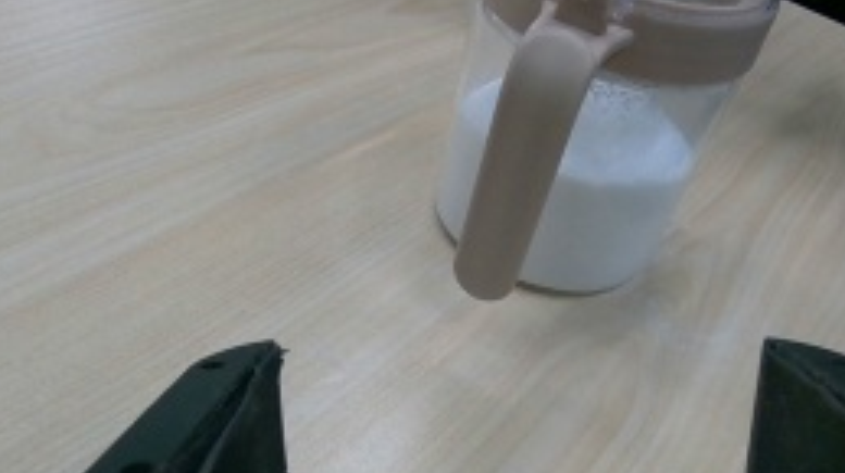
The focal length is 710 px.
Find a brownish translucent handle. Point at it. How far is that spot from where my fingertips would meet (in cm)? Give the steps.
Where the fingertips would meet: pixel (523, 380), depth ~ 11.4 cm
Brownish translucent handle: pixel (572, 40), depth ~ 15.0 cm
Ahead = object depth - fingertip depth = 15.0 - 11.4 = 3.6 cm
Right of the fingertips ~ 1.4 cm
Down from the fingertips ~ -7.0 cm
Total distance = sqrt(ahead**2 + right**2 + down**2) = sqrt(3.6**2 + 1.4**2 + (-7.0)**2) = 8.0 cm
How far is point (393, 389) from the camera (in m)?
0.191
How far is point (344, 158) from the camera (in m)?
0.257
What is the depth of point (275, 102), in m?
0.272
